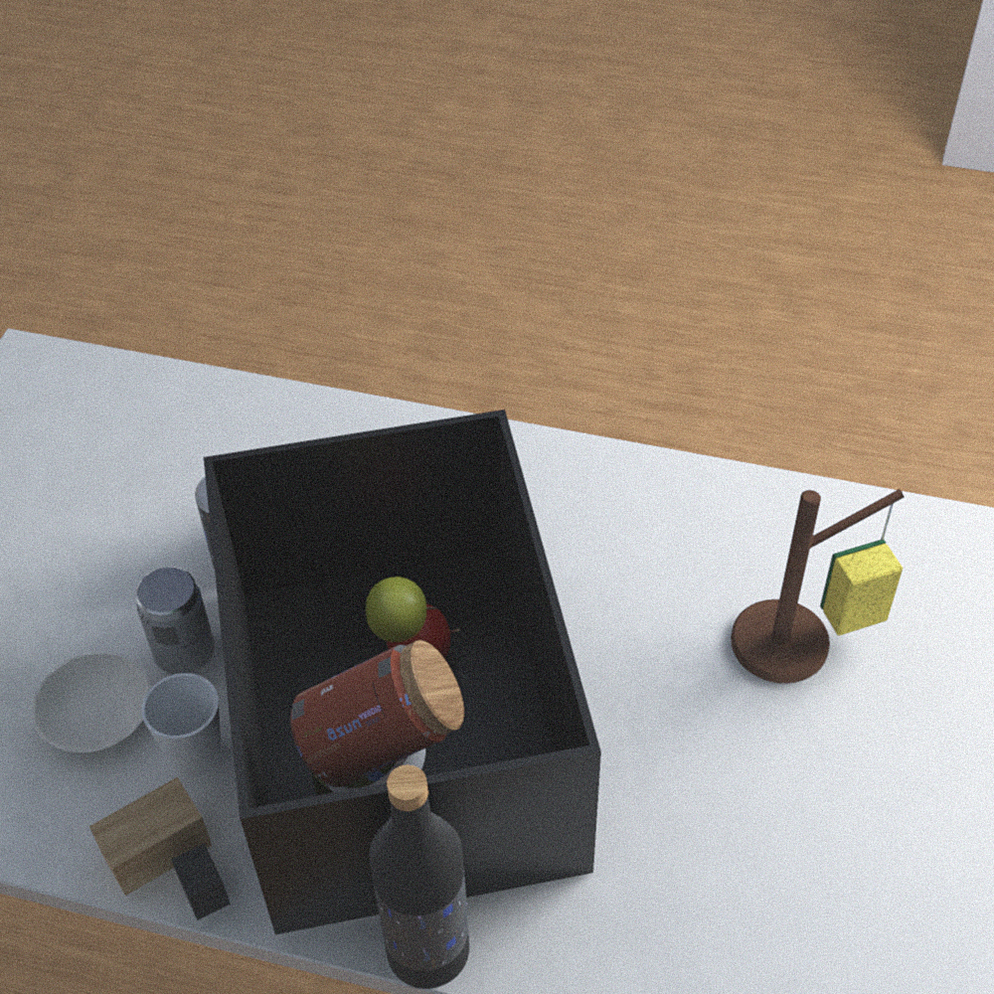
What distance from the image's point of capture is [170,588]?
1521 millimetres

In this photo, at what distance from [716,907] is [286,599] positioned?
55.6cm

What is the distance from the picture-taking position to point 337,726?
4.218ft

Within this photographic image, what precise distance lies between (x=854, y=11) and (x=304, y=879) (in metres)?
3.057

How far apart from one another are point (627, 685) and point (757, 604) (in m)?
0.168

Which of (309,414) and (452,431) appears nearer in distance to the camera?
(452,431)

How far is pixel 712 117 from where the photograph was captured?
3.494m

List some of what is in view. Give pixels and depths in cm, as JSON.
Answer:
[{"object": "jar", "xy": [376, 714], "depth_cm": 127.4}]

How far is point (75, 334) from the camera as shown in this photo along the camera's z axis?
3070 mm

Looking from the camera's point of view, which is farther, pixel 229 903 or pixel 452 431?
pixel 452 431

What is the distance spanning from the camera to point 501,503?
5.294 ft

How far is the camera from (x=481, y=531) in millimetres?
1646

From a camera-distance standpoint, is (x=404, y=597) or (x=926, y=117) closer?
(x=404, y=597)

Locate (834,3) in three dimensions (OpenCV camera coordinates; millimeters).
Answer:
(837, -1224, 3786)

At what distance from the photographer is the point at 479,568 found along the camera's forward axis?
1.665m

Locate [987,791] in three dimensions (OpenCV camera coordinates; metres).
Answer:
(0.476, 0.286, 1.482)

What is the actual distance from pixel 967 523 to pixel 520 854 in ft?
2.178

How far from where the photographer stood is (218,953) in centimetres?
222.2
